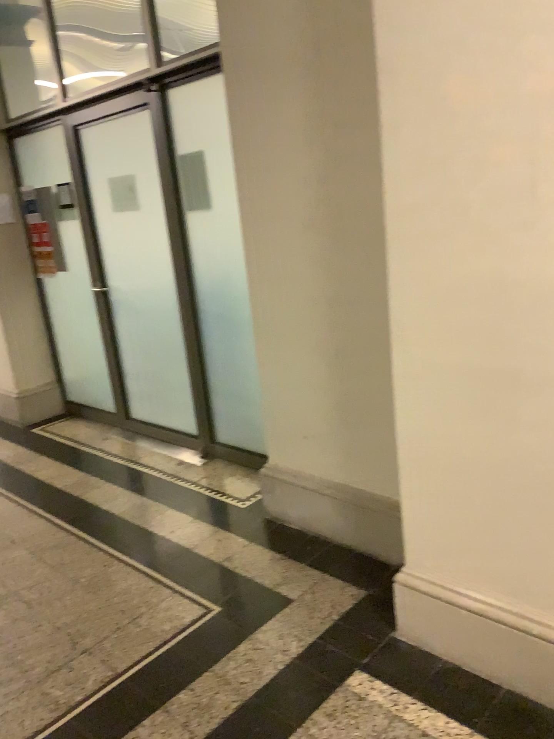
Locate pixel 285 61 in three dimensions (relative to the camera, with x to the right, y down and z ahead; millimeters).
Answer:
(37, -1126, 2303)

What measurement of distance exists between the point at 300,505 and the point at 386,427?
665mm

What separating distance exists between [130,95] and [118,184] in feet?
1.85

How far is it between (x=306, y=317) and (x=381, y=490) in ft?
2.58

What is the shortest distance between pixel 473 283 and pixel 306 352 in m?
1.09

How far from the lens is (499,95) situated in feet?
4.85

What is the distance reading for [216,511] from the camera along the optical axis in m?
3.12

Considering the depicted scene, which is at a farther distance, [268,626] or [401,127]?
[268,626]

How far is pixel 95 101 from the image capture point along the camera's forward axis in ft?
12.1

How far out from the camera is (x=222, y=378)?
363 centimetres

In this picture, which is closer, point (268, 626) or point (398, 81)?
point (398, 81)

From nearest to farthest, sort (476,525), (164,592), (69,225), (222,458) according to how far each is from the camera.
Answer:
(476,525) → (164,592) → (222,458) → (69,225)

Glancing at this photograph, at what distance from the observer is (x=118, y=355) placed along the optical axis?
447 centimetres

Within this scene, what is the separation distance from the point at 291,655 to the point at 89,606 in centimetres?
89

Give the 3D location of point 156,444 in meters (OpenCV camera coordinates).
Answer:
(-0.79, 0.55, 4.07)

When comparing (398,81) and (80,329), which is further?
(80,329)

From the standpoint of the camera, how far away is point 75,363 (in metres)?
4.78

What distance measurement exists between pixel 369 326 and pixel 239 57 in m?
1.18

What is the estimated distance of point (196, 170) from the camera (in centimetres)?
333

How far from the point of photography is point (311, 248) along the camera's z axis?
2490 mm

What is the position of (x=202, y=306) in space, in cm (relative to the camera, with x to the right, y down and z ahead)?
(-43, -32, 360)

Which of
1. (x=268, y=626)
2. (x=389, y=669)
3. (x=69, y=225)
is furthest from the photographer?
(x=69, y=225)

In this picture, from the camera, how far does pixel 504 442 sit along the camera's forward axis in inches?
66.5
